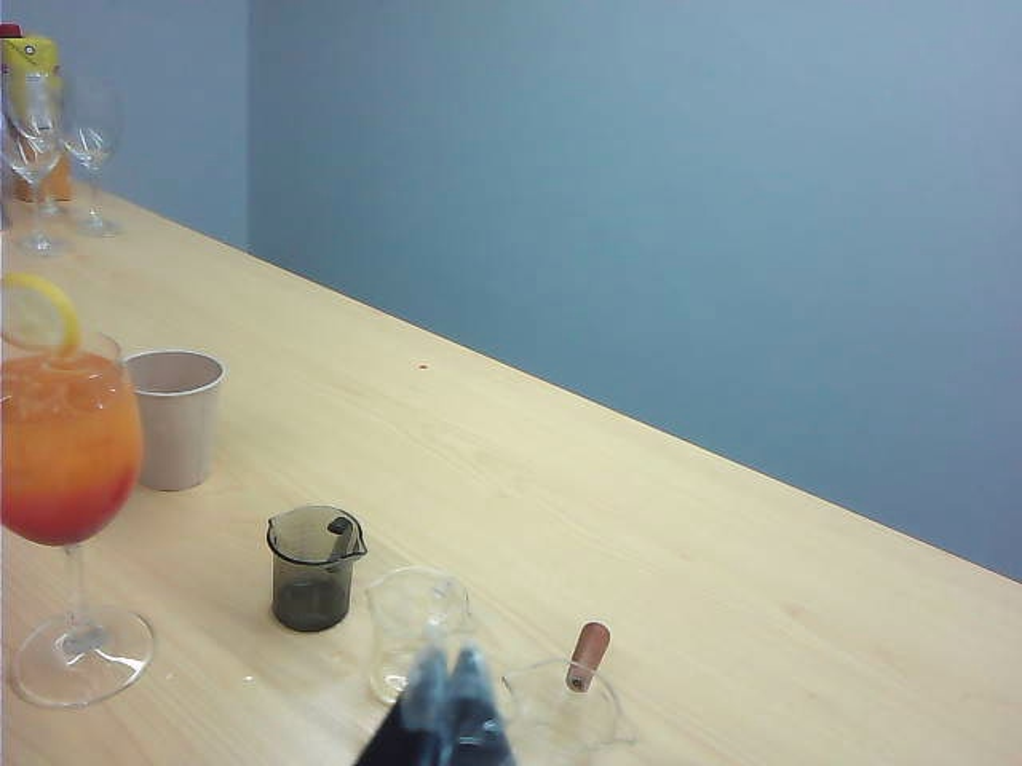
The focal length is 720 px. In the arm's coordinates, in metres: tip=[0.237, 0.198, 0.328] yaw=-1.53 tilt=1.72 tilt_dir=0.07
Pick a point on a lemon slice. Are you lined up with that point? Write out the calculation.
Lemon slice: at (40, 318)
Spot straight below the gripper: below the picture
Error right in the picture ≈ -0.219 m
Error up in the picture ≈ 0.262 m
Picture right, in the arm's axes = (cos(yaw), sin(yaw)) = (cos(-1.53), sin(-1.53)) = (0.041, -0.999)
Picture up, in the arm's axes = (-sin(yaw), cos(yaw)) = (0.999, 0.041)
Move = error right × picture right + error up × picture up = -0.219 × (0.041, -0.999) + 0.262 × (0.999, 0.041) = (0.253, 0.230) m
New position = tip + move = (0.237, 0.198) + (0.253, 0.230) = (0.490, 0.428) m
Distance to move = √(0.253² + 0.230²) = 0.342 m
Lined up (within 0.02 m)? 0.342 ≥ 0.02, so no
